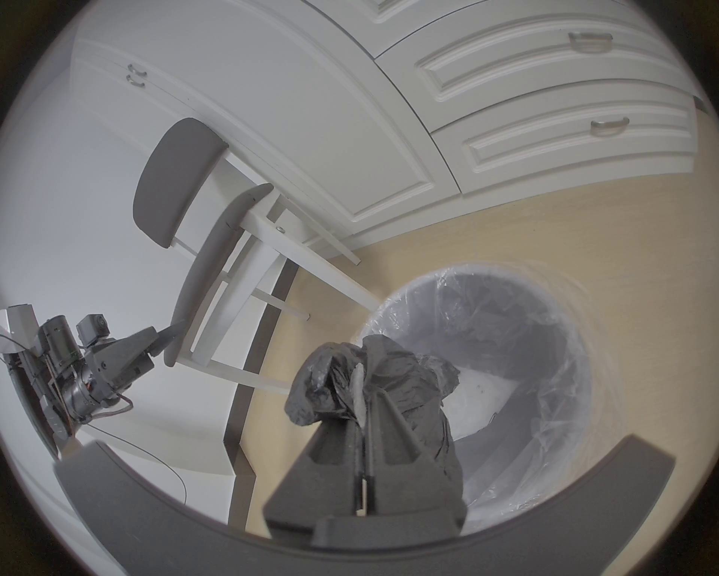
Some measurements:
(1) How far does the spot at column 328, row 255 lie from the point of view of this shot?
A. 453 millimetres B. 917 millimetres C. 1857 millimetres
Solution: B.
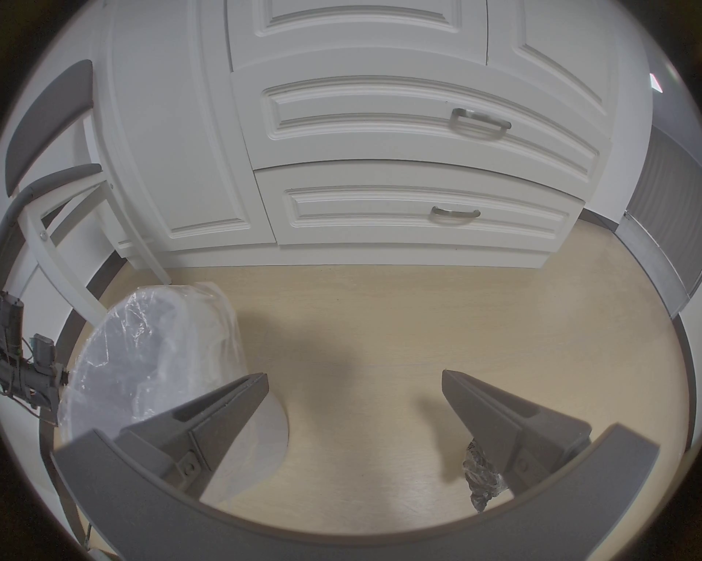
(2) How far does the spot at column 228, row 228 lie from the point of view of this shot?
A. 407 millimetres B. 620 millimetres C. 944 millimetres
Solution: A.
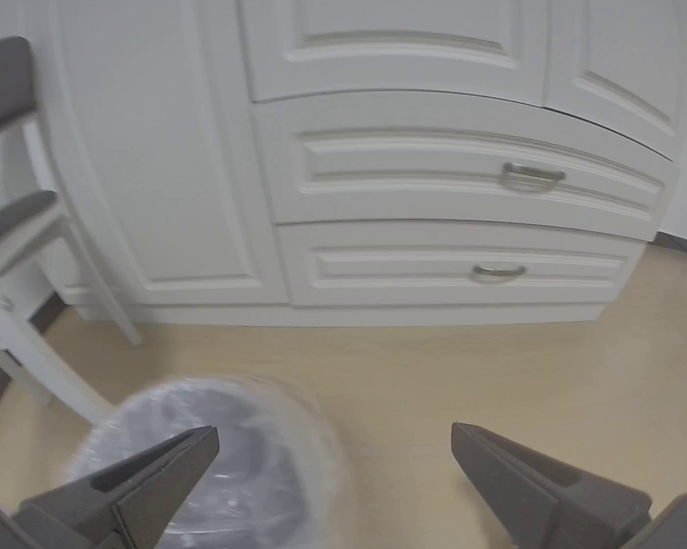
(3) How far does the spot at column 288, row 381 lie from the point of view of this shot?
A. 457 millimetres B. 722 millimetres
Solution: A.
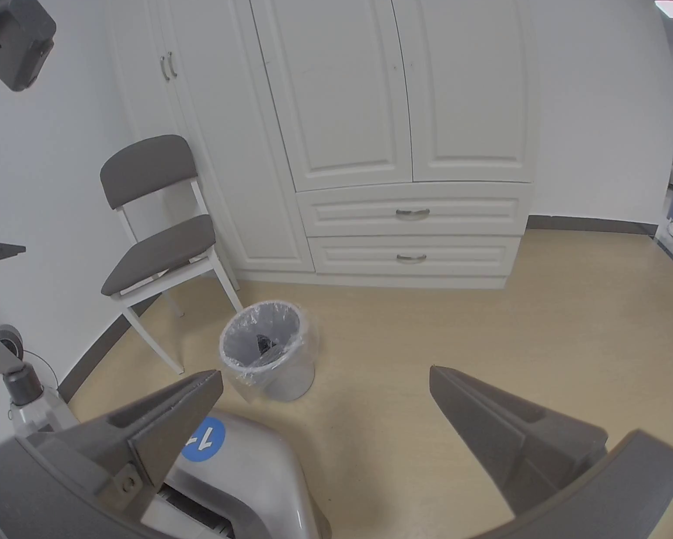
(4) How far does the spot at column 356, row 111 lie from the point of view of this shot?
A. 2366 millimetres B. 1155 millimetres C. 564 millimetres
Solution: C.
